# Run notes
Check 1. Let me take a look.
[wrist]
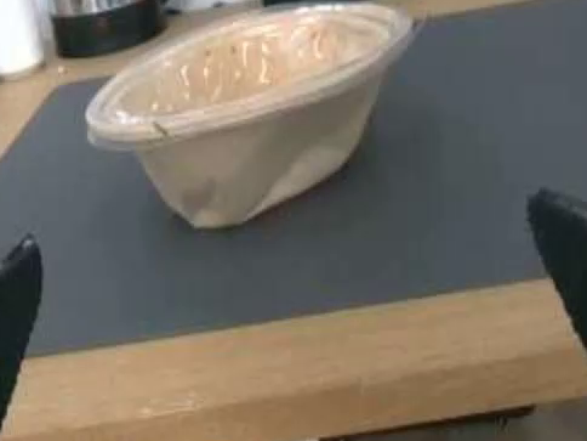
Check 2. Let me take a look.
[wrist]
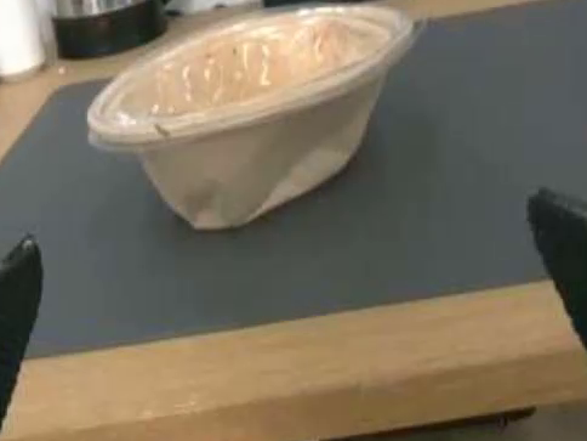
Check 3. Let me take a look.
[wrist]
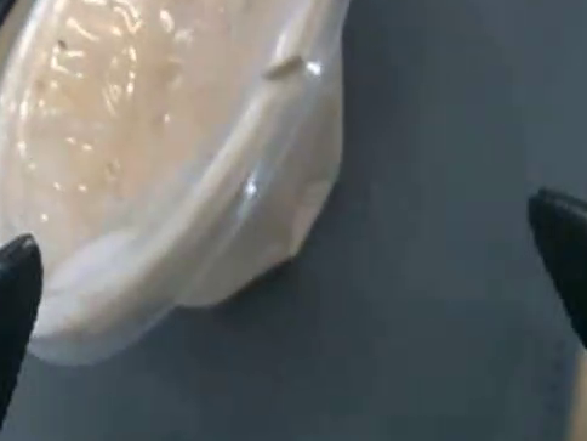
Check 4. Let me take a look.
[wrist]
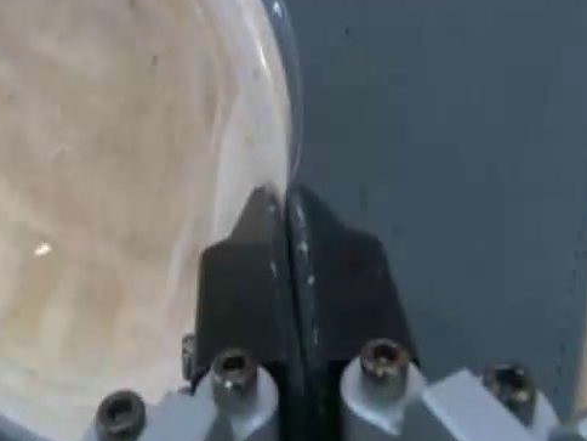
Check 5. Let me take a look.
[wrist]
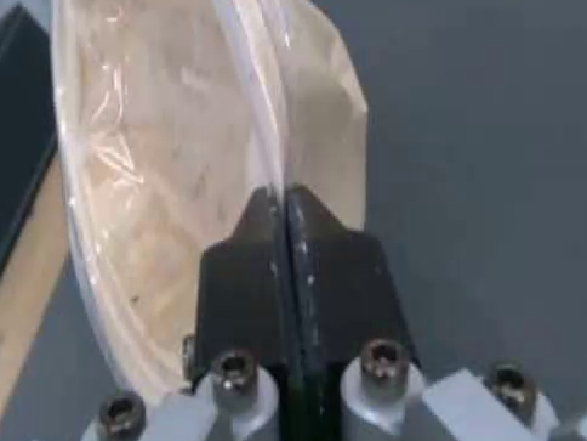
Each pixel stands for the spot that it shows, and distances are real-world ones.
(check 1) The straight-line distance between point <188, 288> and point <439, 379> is 131 mm.
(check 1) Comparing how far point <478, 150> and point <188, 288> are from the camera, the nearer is point <188, 288>.
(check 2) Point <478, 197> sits 346 mm from the camera.
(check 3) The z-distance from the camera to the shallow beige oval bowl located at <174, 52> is 217 mm.
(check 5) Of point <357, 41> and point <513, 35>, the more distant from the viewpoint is point <357, 41>.
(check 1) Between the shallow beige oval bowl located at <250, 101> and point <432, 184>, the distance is 128 mm.
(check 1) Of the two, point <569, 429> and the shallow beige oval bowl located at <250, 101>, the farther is point <569, 429>.
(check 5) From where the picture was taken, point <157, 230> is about 217 mm away.
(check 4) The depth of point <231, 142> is 156 mm.
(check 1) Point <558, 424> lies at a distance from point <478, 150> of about 1187 mm.
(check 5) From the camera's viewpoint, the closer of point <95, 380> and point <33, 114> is point <95, 380>.
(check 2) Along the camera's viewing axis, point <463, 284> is 289 mm out.
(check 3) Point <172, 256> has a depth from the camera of 110 mm.
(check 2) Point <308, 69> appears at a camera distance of 421 mm.
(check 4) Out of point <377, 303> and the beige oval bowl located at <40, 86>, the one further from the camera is the beige oval bowl located at <40, 86>.
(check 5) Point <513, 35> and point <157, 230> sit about 166 mm from each other.
